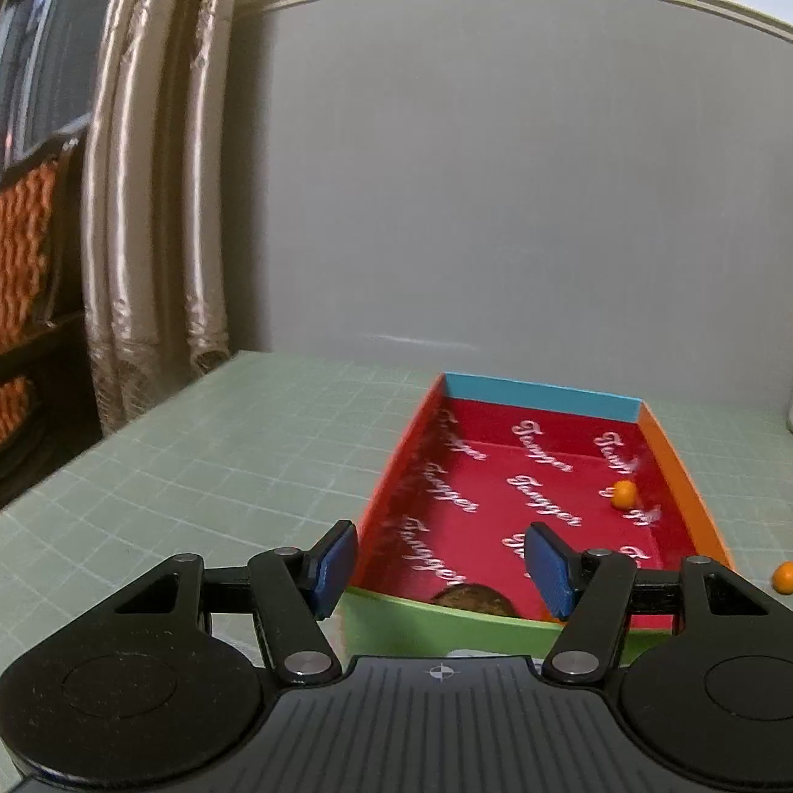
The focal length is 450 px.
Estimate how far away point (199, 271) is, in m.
0.504
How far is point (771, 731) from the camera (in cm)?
3.7
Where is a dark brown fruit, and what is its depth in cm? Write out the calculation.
Location: (480, 598)
Edges: (440, 591), (512, 604)
Apparent span = √((512 − 440)² + (604 − 591)²) = 73 px
True span ≈ 3.2 cm
Depth = focal length × true span ÷ apparent span = 450 × 3.2 ÷ 73 = 19.7 cm
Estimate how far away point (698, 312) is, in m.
0.476
